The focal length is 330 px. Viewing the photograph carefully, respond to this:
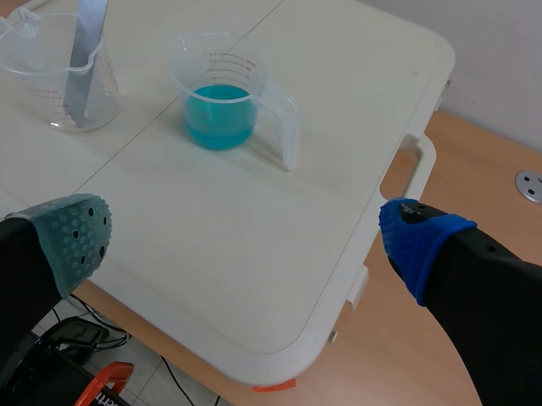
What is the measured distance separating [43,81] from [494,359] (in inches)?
14.13

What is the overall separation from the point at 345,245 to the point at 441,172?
45.6 centimetres

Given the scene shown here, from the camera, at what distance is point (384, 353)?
0.487 metres

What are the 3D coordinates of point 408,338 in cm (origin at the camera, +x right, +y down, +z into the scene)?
(20.1, 21.0, 50.0)

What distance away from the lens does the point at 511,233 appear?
0.614m

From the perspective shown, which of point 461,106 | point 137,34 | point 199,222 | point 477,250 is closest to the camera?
point 477,250

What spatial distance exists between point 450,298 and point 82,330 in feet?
1.853

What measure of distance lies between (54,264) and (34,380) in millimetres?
458

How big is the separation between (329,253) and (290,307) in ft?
0.214

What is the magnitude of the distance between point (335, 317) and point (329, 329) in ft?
0.040

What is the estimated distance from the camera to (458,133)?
0.731 m

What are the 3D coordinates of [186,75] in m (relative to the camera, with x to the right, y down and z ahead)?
(-0.092, -0.129, 0.340)

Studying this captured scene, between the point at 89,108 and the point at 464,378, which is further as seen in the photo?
the point at 464,378

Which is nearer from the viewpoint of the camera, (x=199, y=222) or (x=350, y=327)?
(x=199, y=222)

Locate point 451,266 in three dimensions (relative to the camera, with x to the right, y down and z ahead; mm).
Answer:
(44, 17, 83)

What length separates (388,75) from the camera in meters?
0.452

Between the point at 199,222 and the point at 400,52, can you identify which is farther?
the point at 400,52

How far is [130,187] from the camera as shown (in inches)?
13.18

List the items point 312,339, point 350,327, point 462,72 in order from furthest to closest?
point 462,72
point 350,327
point 312,339

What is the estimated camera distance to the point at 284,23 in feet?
1.601

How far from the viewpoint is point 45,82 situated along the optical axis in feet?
0.944

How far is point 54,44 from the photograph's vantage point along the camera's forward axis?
0.339 m

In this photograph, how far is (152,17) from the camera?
0.468 m
